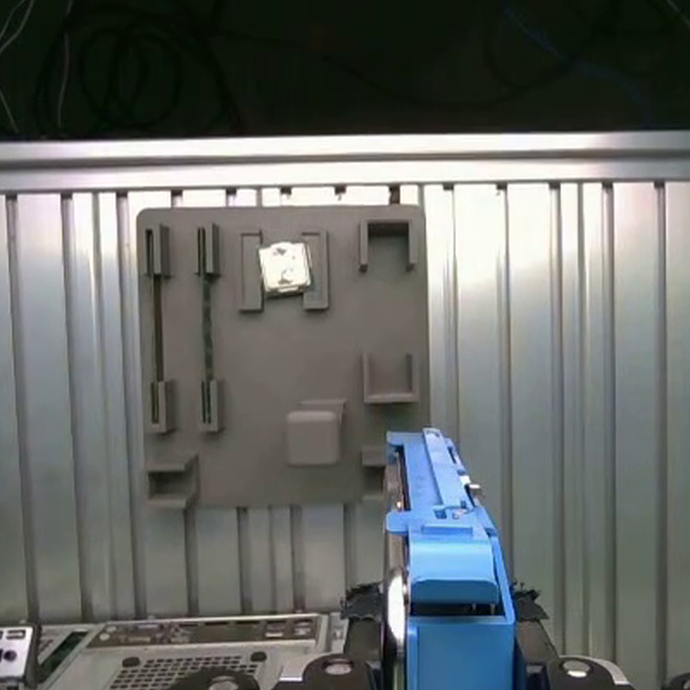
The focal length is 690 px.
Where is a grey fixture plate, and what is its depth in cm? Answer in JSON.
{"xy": [280, 357], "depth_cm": 49.3}
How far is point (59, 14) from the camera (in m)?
1.290
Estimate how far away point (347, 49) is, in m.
1.308
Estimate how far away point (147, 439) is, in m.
0.488
